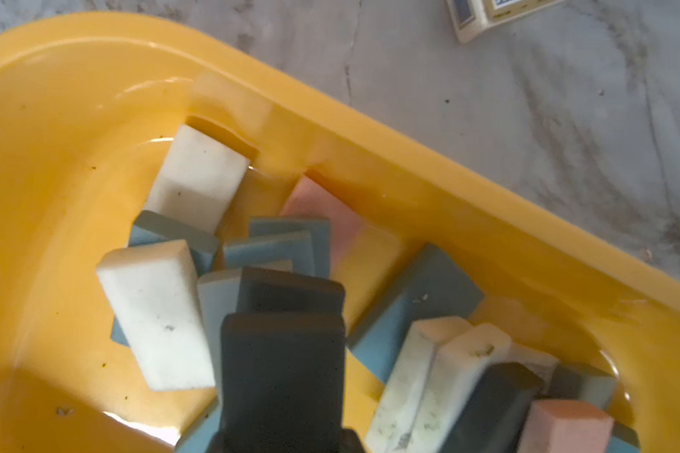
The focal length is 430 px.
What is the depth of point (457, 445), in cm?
12.1
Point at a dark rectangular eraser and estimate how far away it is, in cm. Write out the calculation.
Location: (283, 352)
Edge pixels: (222, 429), (339, 432)
Size in the image = √((339 - 222)² + (432 - 429)²) = 117 px
Real size ≈ 2.3 cm
Depth = focal length × real size / size in the image = 430 × 2.3 / 117 = 8.5 cm
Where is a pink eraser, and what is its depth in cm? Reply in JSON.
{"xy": [566, 432], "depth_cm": 11.8}
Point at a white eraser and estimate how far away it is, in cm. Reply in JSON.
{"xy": [146, 275], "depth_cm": 11.5}
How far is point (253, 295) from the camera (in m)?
0.101
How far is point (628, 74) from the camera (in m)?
0.154
